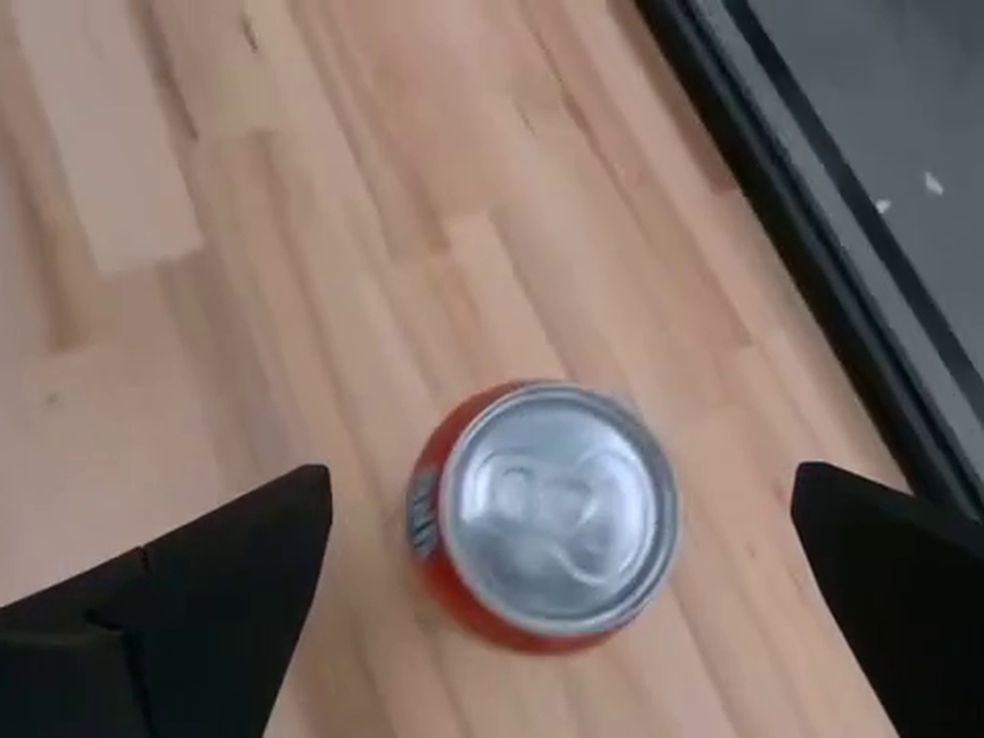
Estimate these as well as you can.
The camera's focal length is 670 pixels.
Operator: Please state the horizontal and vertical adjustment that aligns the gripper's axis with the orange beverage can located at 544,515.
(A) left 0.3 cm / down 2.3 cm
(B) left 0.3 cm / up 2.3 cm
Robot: (A) left 0.3 cm / down 2.3 cm
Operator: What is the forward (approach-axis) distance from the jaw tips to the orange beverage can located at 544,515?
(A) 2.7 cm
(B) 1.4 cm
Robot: (A) 2.7 cm
